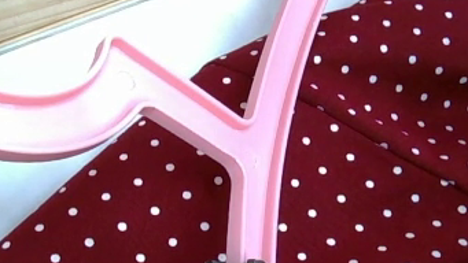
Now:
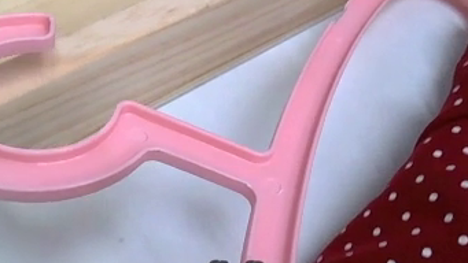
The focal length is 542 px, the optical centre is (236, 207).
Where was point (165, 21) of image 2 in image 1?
out of view
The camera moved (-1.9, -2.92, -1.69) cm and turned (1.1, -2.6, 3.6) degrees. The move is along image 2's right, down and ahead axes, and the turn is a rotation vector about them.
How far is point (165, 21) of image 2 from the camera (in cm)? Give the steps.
In image 1: out of view, so can't triangulate
Estimated depth ≈ 23.4 cm
